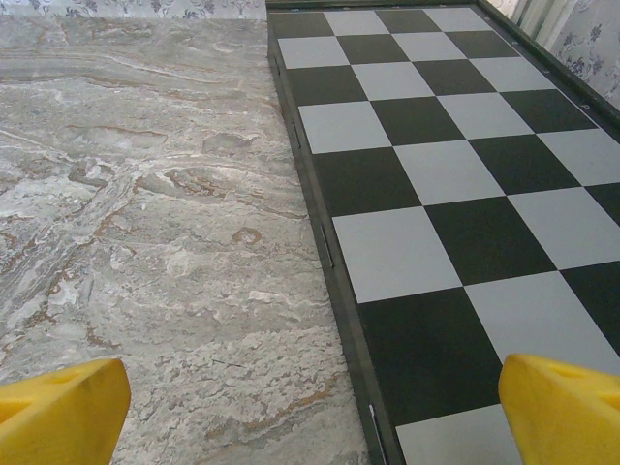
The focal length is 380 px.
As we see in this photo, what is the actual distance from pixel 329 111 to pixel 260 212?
6.6 cm

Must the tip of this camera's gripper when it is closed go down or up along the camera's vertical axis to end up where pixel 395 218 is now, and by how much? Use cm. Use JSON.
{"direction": "up", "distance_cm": 4.1}

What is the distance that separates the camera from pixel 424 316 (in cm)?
12.9

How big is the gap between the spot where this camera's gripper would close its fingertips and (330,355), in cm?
6.9

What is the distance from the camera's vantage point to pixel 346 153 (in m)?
0.18

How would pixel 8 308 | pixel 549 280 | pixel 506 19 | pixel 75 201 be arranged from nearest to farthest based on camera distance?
pixel 549 280
pixel 8 308
pixel 75 201
pixel 506 19

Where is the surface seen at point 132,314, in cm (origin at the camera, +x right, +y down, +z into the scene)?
(-8.0, 3.6, 16.7)

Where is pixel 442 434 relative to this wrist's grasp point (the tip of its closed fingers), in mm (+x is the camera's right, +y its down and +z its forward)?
(36, 22, 13)

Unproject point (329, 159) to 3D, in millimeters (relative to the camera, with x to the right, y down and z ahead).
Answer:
(9, -34, 177)

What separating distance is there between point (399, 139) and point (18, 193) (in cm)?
20.9

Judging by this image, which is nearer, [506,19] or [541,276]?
[541,276]

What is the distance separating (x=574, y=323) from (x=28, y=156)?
11.46 inches

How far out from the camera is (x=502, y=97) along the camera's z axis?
21.7cm

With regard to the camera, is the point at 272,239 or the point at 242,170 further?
the point at 242,170

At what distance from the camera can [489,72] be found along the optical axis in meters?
0.24

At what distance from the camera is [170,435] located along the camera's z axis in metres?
0.14

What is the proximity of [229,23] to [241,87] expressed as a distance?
11.2 centimetres

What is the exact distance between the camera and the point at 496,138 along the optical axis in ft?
0.63

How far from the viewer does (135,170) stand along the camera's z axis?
0.735 feet

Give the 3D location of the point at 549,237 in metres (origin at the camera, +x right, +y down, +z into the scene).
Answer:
(0.097, 0.002, 0.153)

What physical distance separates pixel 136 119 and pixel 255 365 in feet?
0.62

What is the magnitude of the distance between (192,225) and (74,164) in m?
0.09

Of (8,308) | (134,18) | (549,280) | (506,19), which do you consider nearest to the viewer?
(549,280)

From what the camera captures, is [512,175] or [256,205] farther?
[256,205]

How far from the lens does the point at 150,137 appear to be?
24.4cm

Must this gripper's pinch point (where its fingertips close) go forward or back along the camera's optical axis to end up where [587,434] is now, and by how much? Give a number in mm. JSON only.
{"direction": "back", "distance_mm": 27}

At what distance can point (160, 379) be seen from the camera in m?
0.15
